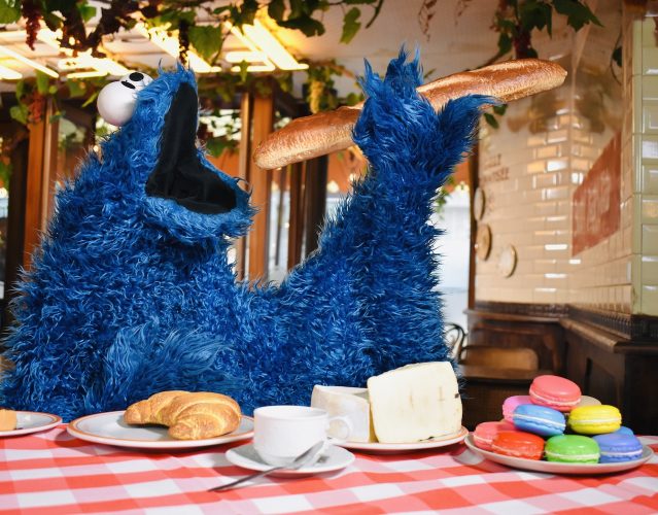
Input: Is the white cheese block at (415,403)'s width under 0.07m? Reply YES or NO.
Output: NO
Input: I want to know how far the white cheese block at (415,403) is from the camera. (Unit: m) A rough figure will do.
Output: 1.4
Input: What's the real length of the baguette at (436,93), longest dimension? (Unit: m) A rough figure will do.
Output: 0.5
